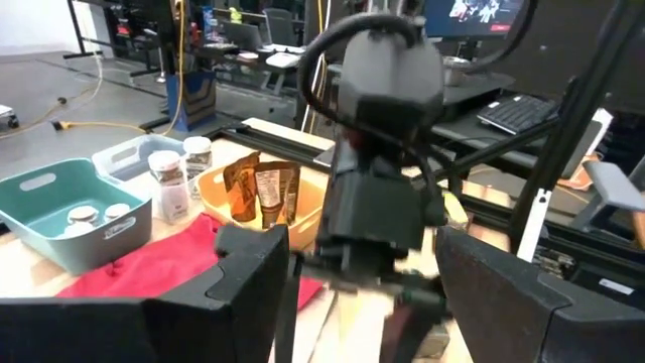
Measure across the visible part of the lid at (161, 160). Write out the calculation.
Physical size ≈ 4.8 cm
Edge pixels: (148, 160), (179, 160)
Size in pixels = 179 - 148 = 31 px
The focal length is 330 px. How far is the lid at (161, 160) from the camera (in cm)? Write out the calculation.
Distance from the camera = focal length · physical size / size in pixels = 330 · 4.8 / 31 = 51.1 cm
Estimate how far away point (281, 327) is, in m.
0.192
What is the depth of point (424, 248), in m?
0.576
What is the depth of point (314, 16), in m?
3.106
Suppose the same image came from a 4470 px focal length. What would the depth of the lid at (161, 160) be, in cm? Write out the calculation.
Distance from the camera = focal length · physical size / size in pixels = 4470 · 4.8 / 31 = 692.1 cm
